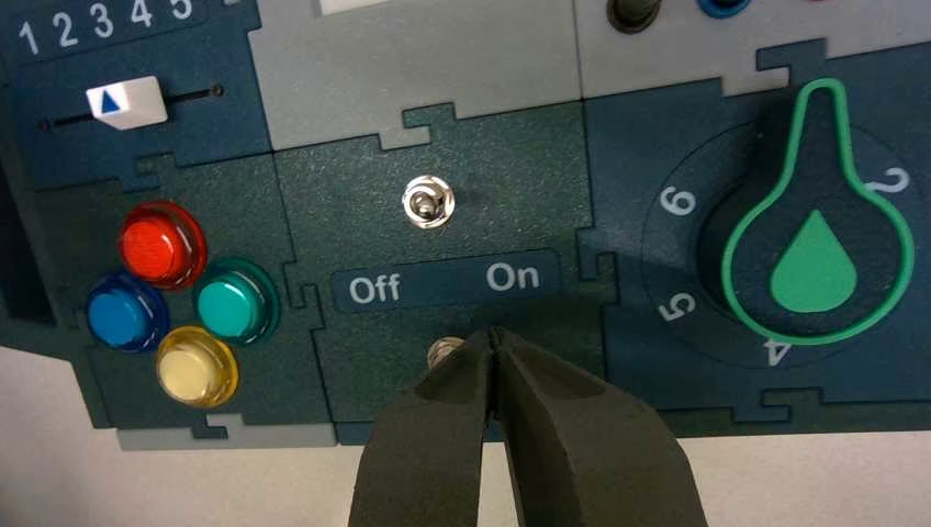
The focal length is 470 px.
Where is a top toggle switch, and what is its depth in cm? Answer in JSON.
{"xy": [426, 202], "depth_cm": 14.7}
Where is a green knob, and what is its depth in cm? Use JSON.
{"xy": [815, 245], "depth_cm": 11.2}
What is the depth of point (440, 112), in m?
0.141
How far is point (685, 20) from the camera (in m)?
0.125
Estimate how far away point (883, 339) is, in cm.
13.3
